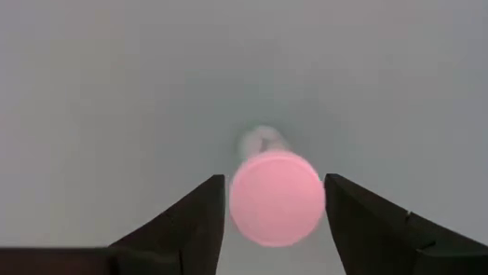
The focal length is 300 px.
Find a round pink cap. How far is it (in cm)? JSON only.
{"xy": [276, 197], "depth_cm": 7.7}
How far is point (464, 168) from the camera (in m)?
0.143
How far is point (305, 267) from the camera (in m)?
0.151
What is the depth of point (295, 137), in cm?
13.8
